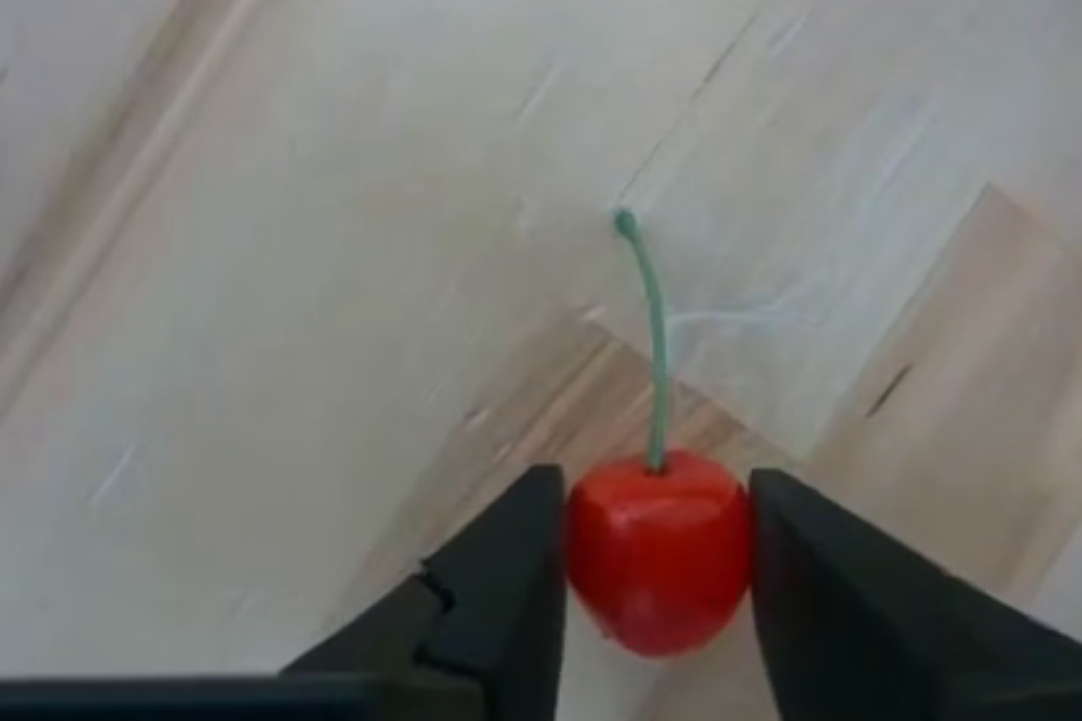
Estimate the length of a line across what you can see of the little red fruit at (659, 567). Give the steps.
Real size ≈ 2.2 cm
Endpoints: (659, 472), (659, 657)
Size in pixels = 657 − 472 = 185 px
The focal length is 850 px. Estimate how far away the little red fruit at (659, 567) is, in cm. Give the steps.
Depth = focal length × real size ÷ size in pixels = 850 × 2.2 ÷ 185 = 10.1 cm
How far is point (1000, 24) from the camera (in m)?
0.118
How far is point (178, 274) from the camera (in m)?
0.106
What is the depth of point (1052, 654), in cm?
6.1
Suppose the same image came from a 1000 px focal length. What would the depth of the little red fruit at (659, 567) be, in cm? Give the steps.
Depth = focal length × real size ÷ size in pixels = 1000 × 2.2 ÷ 185 = 11.9 cm
